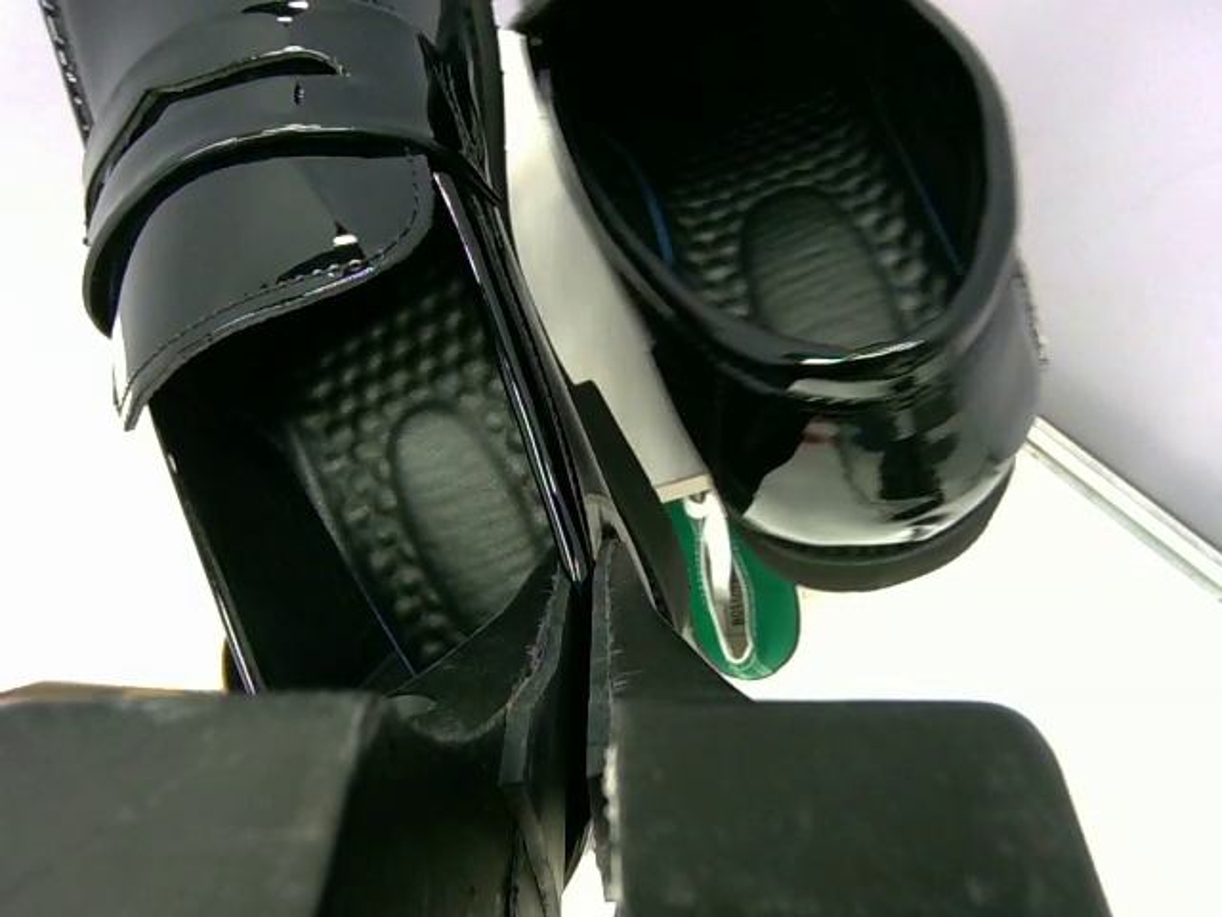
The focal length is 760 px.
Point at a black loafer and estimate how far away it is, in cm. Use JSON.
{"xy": [791, 170], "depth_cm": 19.1}
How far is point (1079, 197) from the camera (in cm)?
38.2
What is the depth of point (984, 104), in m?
0.13
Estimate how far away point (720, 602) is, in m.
0.42
